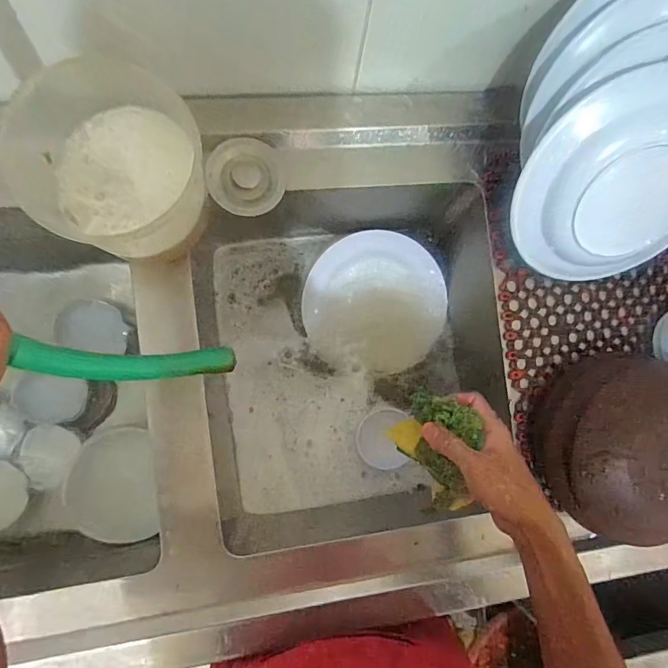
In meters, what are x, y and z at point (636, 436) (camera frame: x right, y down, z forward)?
(0.307, 0.104, 0.441)

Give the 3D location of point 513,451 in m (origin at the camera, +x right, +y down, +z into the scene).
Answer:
(0.160, 0.105, 0.393)

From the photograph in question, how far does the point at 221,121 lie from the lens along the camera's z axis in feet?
1.705

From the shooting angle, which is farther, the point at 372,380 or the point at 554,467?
the point at 372,380

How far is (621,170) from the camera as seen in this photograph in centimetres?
43.4

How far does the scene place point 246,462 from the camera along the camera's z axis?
66.8 cm

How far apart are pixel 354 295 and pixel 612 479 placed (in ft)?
1.406

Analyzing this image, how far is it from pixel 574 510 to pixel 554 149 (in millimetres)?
377

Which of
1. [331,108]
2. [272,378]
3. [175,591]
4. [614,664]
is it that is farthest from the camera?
[272,378]

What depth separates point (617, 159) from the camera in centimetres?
43.3

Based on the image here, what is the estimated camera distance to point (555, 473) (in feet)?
1.621

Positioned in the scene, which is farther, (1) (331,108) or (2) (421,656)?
(1) (331,108)

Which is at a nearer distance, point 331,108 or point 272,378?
point 331,108

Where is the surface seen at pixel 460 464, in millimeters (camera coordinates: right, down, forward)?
(111, 114, 387)

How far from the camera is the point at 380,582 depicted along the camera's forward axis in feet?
1.628

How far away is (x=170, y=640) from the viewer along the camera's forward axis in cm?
47.4

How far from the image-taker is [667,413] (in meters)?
0.438

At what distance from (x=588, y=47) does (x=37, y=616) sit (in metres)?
0.744

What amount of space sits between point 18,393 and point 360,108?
1.923 feet

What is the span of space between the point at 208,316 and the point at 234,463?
0.719ft

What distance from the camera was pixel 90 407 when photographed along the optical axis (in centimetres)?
70.2

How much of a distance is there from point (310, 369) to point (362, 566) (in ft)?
0.939

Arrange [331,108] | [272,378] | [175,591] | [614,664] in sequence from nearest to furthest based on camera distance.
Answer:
[614,664], [175,591], [331,108], [272,378]
